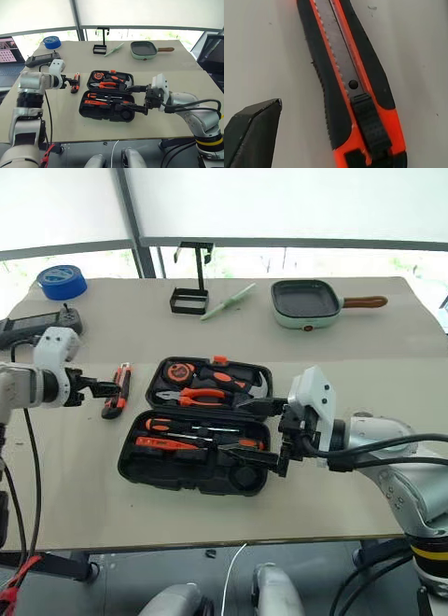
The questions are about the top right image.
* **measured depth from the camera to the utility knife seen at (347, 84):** 0.14 meters
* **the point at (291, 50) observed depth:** 0.15 meters
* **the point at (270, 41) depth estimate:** 0.15 meters
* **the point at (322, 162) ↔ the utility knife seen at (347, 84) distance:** 0.04 meters
